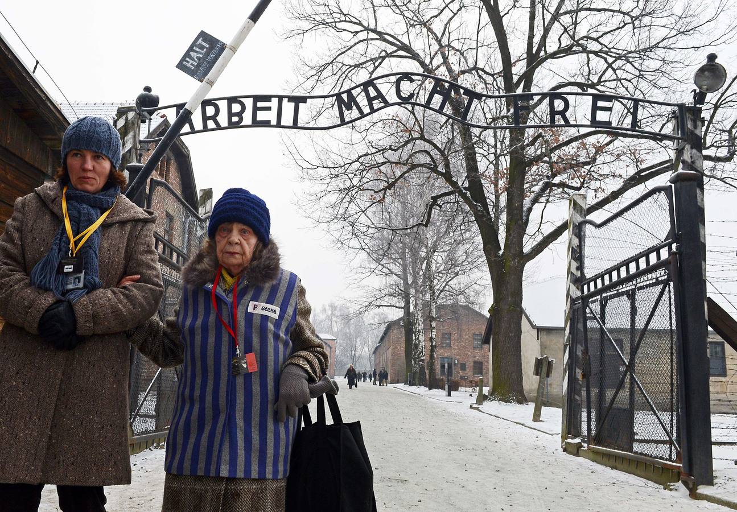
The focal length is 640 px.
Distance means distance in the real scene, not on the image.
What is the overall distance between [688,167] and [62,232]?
21.6 feet

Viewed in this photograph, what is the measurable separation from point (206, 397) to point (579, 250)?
7644 millimetres

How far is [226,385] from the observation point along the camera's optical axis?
2.41m

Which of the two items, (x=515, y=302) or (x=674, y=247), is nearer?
(x=674, y=247)

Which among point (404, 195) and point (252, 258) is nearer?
point (252, 258)

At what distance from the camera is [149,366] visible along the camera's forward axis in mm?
7434

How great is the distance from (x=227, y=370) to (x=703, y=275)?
498 cm

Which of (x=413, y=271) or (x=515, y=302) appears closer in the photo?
(x=515, y=302)

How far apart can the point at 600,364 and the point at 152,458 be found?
208 inches

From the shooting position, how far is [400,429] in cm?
1102

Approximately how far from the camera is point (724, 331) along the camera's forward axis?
730cm

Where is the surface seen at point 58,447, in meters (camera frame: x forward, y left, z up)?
(2.32, 1.12, -0.69)

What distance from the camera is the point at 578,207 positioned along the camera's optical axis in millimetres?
9078

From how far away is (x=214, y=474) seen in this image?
7.52 feet

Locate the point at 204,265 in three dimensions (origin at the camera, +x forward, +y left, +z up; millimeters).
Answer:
(2625, 674, -39)

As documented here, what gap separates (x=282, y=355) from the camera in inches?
99.6

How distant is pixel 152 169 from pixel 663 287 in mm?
4780

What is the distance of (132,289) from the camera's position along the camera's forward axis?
8.18 ft

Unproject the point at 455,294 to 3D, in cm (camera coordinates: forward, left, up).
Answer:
(3478, -473, -209)

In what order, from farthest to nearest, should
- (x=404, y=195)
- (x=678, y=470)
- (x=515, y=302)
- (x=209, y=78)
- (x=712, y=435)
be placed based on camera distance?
(x=404, y=195)
(x=515, y=302)
(x=712, y=435)
(x=678, y=470)
(x=209, y=78)

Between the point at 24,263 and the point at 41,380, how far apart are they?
47cm

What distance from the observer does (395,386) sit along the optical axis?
1906 inches

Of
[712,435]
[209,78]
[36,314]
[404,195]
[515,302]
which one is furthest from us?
[404,195]
